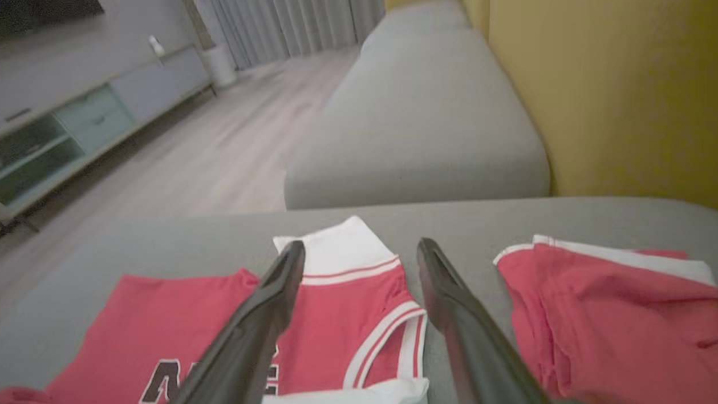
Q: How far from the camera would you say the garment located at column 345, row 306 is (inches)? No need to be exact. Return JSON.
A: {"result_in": 11}
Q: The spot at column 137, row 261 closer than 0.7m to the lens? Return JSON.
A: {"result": true}
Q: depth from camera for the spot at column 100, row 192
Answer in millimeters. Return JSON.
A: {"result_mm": 1740}
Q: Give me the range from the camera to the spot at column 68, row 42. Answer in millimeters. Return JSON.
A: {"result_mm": 2020}
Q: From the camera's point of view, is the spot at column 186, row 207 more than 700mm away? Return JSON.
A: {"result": true}
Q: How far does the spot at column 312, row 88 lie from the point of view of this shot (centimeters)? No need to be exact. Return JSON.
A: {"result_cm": 245}
